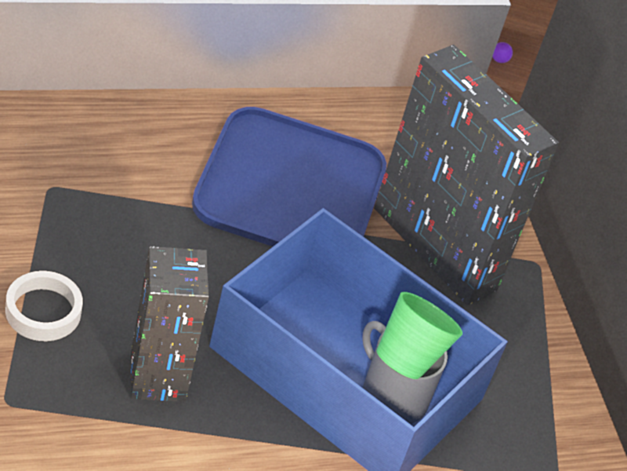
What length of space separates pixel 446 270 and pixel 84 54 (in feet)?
1.97

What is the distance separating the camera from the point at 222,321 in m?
2.04

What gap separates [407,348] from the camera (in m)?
1.95

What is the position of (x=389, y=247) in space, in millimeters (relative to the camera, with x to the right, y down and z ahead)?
(106, 17, 2265)

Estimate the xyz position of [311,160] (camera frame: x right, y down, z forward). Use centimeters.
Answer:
(-0.3, -10.8, 234.9)

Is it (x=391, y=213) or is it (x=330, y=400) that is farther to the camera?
(x=391, y=213)

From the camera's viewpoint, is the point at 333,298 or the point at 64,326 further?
the point at 333,298

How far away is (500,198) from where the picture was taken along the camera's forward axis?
2.08 meters

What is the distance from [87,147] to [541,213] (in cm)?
72.9

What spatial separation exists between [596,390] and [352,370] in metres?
0.33

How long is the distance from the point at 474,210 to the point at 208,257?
0.36 meters

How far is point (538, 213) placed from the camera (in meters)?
2.56

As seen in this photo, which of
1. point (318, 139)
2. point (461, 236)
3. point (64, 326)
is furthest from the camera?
point (318, 139)

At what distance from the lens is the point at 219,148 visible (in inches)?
91.69

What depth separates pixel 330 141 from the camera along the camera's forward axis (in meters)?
2.38

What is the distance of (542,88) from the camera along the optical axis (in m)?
2.53

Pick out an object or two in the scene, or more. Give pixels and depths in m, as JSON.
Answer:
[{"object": "tray", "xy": [285, 177], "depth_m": 2.316}]

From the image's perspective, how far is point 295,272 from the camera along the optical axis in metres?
2.17
